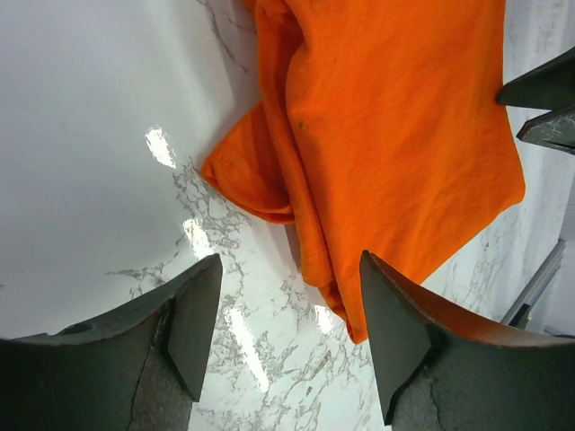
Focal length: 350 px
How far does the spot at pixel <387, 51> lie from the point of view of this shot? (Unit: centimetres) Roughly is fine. 17 centimetres
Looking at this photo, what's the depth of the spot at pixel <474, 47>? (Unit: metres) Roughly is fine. 0.20 metres
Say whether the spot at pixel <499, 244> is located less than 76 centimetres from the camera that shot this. Yes
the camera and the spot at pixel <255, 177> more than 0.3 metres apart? No
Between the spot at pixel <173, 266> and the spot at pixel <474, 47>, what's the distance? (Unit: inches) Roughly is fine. 8 inches
